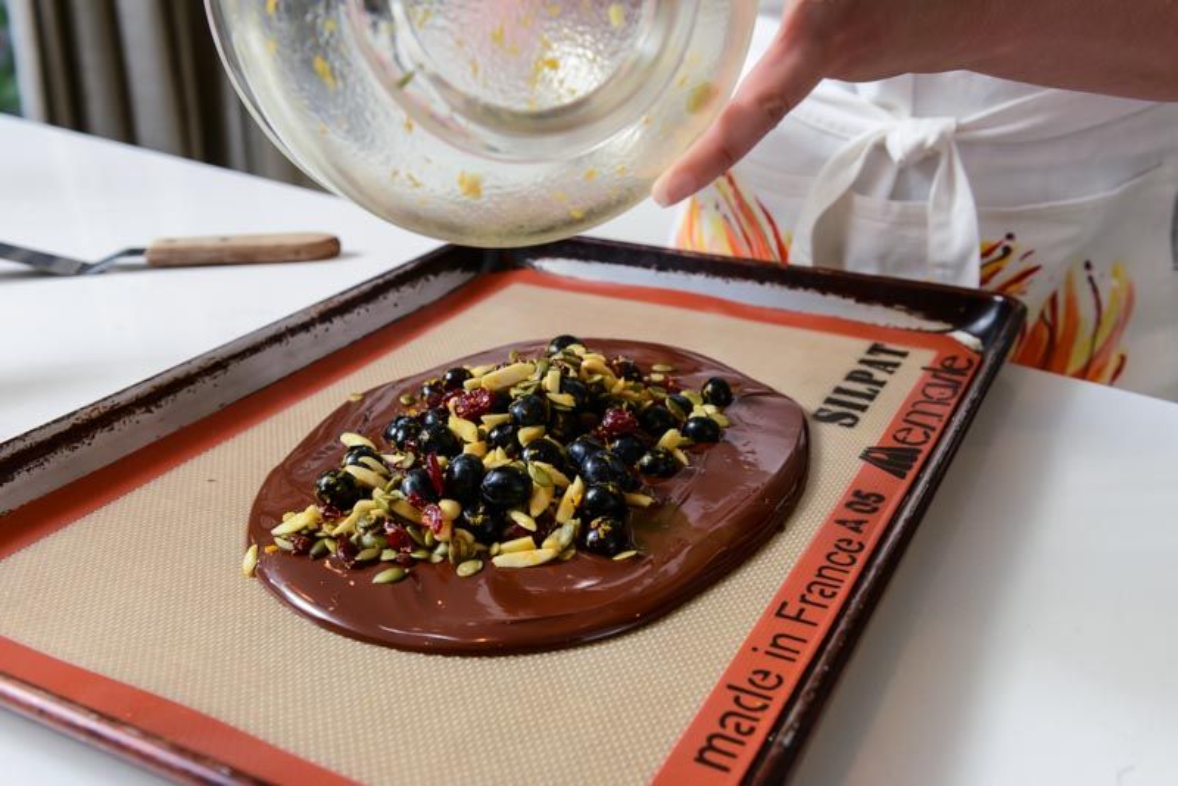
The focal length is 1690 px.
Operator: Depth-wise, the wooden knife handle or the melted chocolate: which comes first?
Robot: the melted chocolate
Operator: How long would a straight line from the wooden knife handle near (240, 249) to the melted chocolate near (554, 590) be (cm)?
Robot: approx. 41.4 cm
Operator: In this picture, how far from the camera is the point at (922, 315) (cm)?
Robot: approx. 85.4 cm
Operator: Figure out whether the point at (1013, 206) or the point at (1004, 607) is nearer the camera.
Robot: the point at (1004, 607)
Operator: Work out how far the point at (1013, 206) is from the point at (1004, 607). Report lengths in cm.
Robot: approx. 32.9 cm
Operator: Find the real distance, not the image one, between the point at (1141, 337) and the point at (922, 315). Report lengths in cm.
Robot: approx. 19.2 cm
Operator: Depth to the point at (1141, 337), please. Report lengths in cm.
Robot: approx. 97.4 cm
